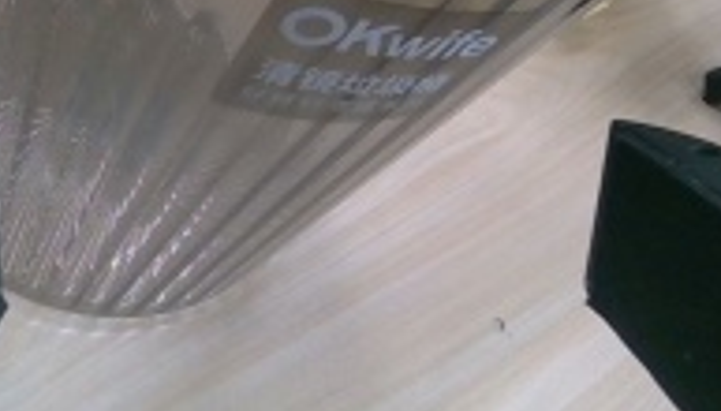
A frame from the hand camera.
So how far away from us is the white printed label near x=367, y=65 in this picture?
=> About 0.146 metres.
What's the depth of the spot at x=427, y=1 in this frame?
=> About 0.131 metres.
Could you check if the spot at x=278, y=24 is closer to the camera than 0.1 metres?
=> nope
Does the spot at x=28, y=285 lie farther from the camera than the spot at x=405, y=188?
=> nope
What depth would a depth sensor at the camera report for the spot at x=278, y=158?
=> The spot at x=278, y=158 sits about 0.179 metres away.
